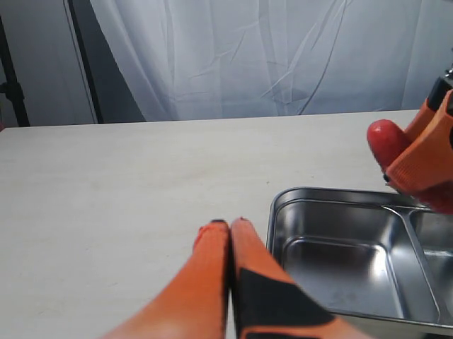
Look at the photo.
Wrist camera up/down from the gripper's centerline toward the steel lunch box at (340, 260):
Down.
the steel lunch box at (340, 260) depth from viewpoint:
371 millimeters.
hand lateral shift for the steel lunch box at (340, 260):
120 millimeters to the right.
